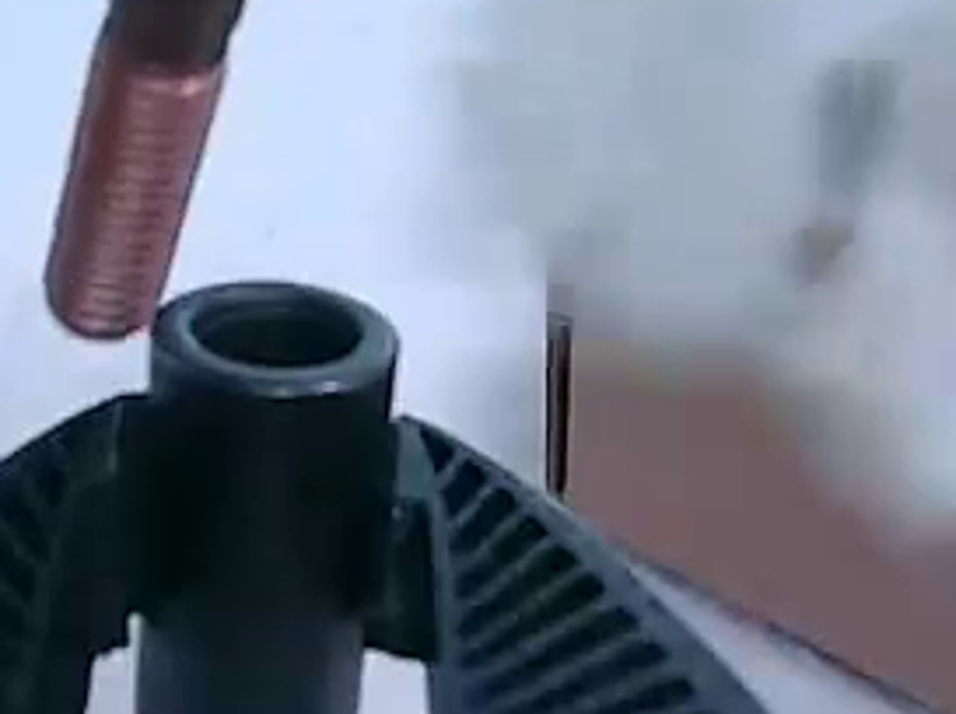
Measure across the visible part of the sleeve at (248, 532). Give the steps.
Real span ~ 2.0 cm
Opposite edges: (141, 532), (390, 532)
Span in pixels = 390 - 141 = 249 px
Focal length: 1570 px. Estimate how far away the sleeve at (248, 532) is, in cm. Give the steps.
Distance = focal length * real span / span in pixels = 1570 * 2.0 / 249 = 12.6 cm
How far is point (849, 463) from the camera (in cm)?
18.3
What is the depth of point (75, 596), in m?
0.110
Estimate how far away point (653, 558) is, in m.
0.216
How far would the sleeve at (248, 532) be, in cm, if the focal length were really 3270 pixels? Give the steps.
Distance = focal length * real span / span in pixels = 3270 * 2.0 / 249 = 26.3 cm
